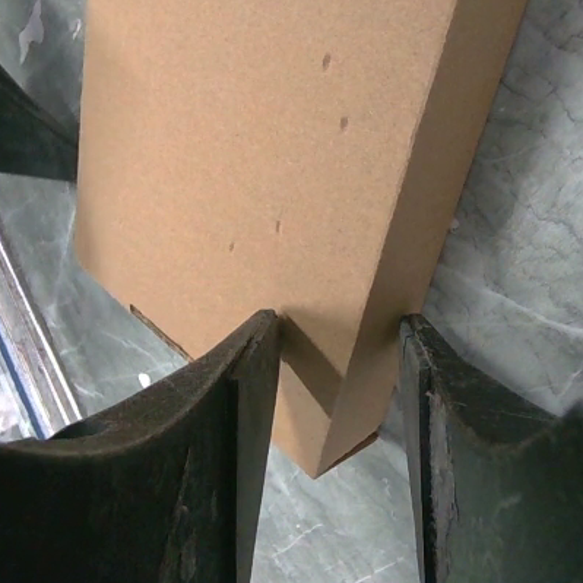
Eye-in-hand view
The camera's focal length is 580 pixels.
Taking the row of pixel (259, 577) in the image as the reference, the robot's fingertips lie above it.
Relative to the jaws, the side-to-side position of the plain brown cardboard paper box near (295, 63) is 1.2 centimeters left.
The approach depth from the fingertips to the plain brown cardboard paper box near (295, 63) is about 3.2 centimeters.
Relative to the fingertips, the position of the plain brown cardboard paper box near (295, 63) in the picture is higher.
